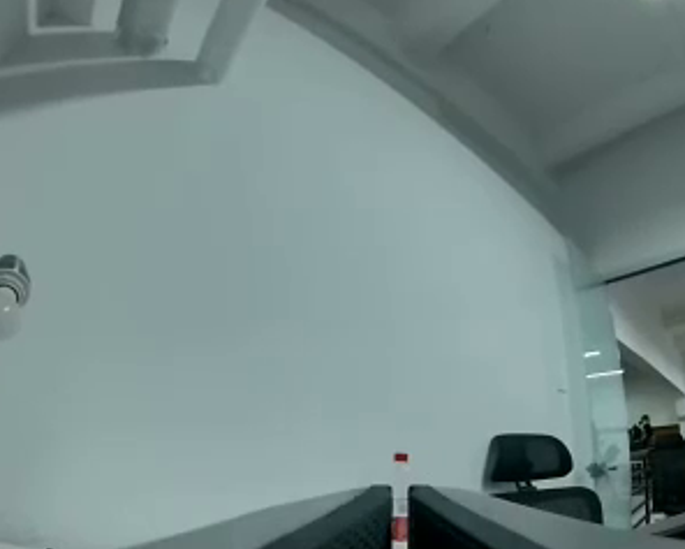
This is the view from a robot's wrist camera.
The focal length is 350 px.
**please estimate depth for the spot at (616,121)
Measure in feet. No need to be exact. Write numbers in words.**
eight feet

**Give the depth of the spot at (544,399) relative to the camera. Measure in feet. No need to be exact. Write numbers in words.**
five feet

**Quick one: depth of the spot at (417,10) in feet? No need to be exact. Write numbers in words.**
six feet

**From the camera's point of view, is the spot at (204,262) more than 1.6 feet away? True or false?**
true

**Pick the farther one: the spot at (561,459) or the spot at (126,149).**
the spot at (561,459)

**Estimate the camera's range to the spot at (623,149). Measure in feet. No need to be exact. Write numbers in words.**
eight feet

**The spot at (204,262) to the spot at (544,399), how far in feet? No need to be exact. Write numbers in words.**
five feet

